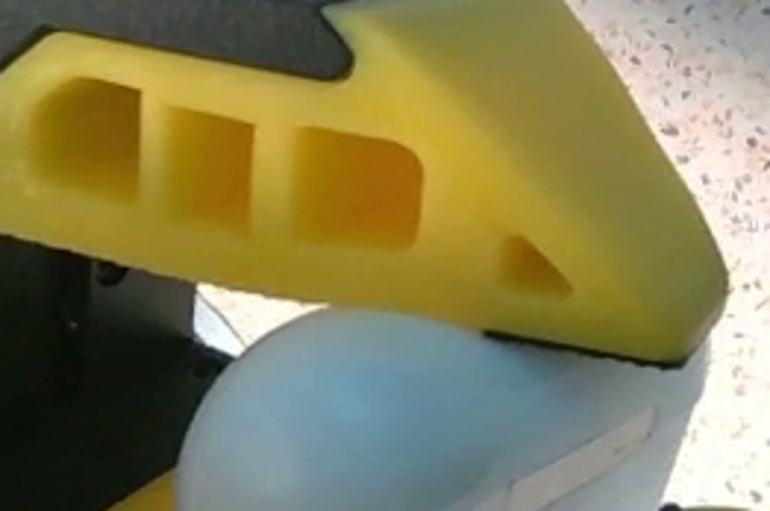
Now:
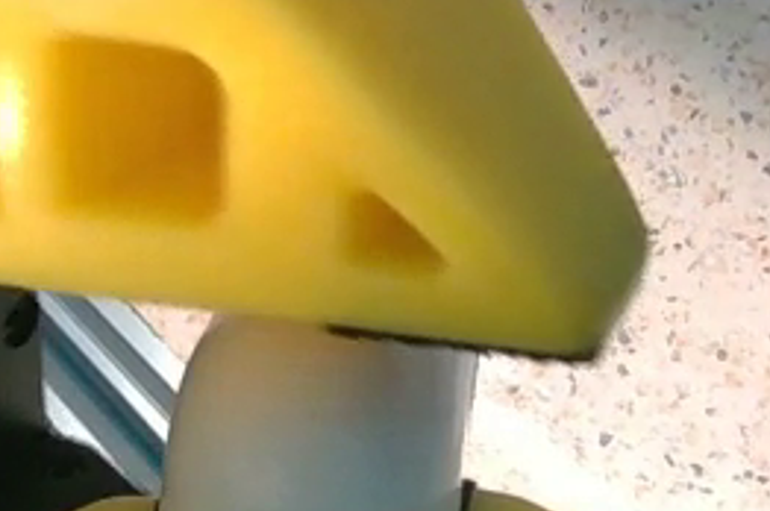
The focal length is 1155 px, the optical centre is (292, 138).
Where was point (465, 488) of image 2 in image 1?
moved
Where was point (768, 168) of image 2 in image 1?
out of view
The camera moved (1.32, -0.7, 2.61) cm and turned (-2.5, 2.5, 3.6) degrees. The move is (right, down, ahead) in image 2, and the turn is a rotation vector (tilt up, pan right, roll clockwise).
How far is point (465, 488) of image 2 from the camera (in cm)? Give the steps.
Match in image 1: it moved, so can't triangulate
Depth by eye ≈ 8.9 cm
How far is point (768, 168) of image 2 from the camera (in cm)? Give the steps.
Match in image 1: out of view, so can't triangulate
Depth by eye ≈ 25.0 cm
